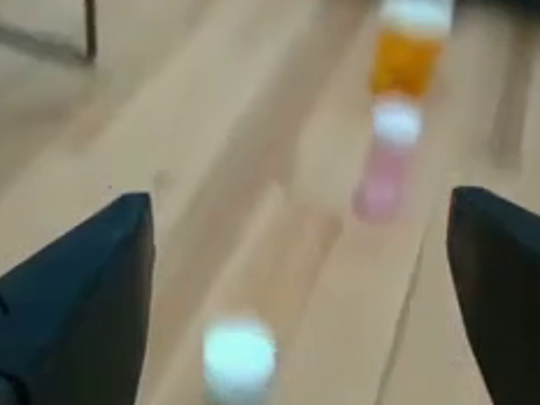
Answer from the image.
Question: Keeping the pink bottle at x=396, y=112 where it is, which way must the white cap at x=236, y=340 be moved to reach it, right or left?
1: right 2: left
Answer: 1: right

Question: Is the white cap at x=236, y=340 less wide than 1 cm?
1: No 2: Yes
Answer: 1: No

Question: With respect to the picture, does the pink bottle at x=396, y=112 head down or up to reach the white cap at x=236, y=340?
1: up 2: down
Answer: 2: down

